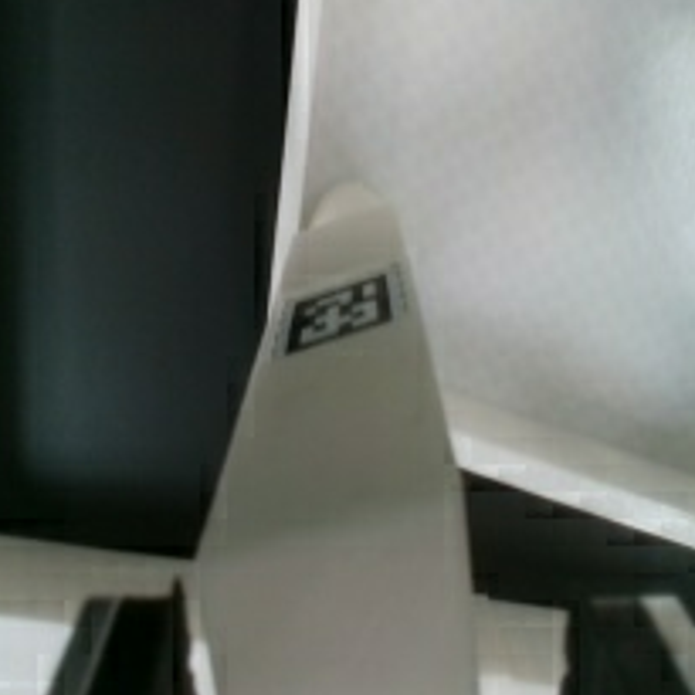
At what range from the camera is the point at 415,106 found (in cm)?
18.5

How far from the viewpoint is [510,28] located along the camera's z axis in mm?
181

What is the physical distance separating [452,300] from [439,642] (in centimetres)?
13.8

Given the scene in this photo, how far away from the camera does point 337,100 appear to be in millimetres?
184

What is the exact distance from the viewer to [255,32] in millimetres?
181

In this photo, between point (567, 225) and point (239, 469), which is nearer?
point (239, 469)

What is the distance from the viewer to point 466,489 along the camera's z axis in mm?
210

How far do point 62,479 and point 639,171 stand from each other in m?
0.222

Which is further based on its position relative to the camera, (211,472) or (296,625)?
(211,472)

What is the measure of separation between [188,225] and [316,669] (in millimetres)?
144

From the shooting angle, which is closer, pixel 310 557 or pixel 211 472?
pixel 310 557

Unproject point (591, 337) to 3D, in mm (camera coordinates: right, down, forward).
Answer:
(90, -2, 200)

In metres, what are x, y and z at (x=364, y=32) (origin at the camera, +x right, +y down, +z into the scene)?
(0.006, -0.060, 0.181)

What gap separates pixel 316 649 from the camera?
0.213 ft

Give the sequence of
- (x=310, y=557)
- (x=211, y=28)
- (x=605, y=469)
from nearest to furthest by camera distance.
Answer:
(x=310, y=557)
(x=211, y=28)
(x=605, y=469)

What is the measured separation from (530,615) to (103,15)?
0.202 m

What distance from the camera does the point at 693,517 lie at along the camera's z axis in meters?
0.207

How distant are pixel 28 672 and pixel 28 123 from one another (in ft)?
0.357

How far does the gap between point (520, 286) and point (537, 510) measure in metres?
0.052

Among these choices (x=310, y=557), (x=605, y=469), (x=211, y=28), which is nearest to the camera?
(x=310, y=557)

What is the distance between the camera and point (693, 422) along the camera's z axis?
20.6 centimetres

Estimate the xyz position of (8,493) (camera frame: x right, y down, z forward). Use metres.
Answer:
(-0.132, 0.032, 0.207)

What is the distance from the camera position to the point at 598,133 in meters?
0.187
